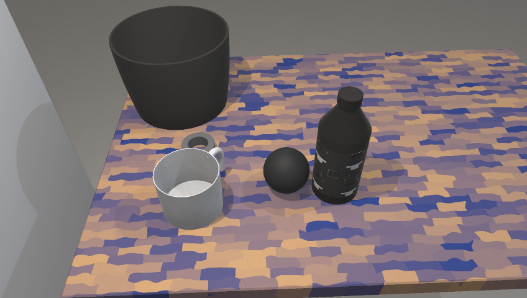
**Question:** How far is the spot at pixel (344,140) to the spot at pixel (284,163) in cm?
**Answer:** 9.5

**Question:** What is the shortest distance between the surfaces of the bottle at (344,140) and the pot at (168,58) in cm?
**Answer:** 20.3

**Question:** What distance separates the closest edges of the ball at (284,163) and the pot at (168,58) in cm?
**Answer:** 15.5

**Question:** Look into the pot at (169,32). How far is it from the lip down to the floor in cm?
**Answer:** 13.3

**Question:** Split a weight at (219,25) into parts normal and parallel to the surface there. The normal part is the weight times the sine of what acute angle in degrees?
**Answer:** 1

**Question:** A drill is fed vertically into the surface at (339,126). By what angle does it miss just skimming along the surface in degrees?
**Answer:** 31

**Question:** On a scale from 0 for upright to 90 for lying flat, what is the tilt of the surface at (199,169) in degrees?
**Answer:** 1

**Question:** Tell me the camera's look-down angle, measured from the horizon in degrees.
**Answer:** 45

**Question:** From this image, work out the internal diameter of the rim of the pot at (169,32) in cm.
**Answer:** 18.4

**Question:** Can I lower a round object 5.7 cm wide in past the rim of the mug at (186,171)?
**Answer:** Yes.

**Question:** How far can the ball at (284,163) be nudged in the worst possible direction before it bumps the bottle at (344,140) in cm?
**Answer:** 0.5

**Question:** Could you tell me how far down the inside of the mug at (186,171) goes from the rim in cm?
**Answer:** 6.6

